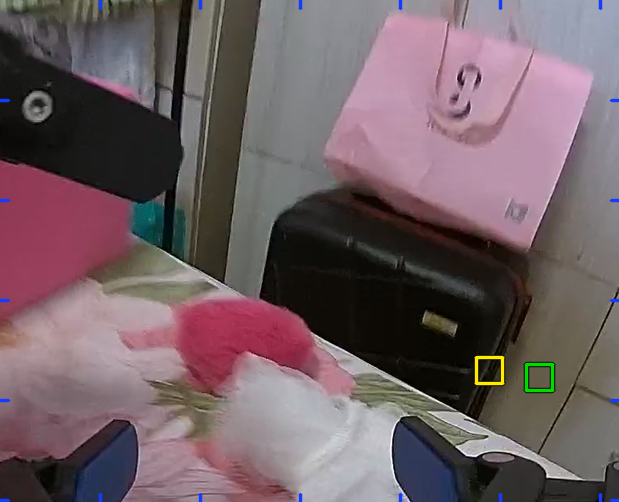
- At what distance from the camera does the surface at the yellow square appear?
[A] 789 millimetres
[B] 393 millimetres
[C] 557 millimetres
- [A] 789 millimetres
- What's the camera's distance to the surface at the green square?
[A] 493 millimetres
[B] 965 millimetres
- [B] 965 millimetres
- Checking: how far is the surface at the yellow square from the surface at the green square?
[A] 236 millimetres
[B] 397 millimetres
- [A] 236 millimetres
